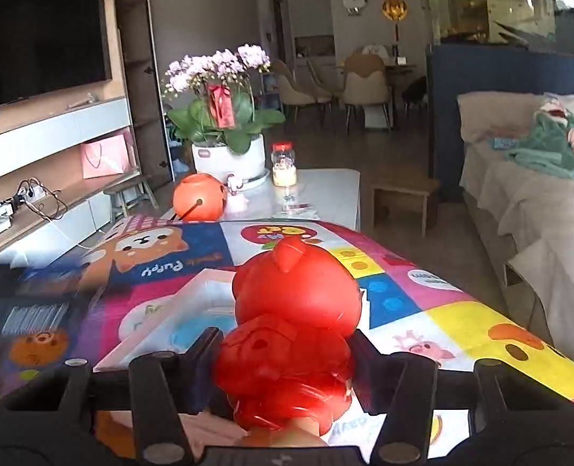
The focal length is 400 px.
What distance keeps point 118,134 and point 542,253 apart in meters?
2.46

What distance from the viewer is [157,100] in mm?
2889

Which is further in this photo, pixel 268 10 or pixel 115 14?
pixel 268 10

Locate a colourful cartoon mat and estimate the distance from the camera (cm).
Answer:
(436,309), 45.7 cm

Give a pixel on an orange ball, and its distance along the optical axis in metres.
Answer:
(199,196), 1.054 metres

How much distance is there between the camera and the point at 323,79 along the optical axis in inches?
174.95

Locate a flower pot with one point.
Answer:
(223,148)

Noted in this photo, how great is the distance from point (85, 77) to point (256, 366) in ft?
8.61

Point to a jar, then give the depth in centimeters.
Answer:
(284, 164), 135.0 centimeters

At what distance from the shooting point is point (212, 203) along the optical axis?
1067 millimetres

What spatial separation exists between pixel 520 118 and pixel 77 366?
2.00m

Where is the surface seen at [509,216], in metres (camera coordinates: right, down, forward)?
(0.676, -0.053, 1.079)

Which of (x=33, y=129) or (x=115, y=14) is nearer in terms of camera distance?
(x=33, y=129)

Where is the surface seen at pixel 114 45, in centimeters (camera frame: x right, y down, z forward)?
(-116.6, -127.9, 230.9)

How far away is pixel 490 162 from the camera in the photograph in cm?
140.0

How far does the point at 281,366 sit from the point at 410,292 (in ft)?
1.39

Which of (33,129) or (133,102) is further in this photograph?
(133,102)

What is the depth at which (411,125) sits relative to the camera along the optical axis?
12.985 feet

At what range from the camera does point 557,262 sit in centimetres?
72.3

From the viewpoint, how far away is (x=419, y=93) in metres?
3.73

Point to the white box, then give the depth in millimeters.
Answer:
[175, 314], 412 millimeters

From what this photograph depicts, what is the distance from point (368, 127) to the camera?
4.22 metres
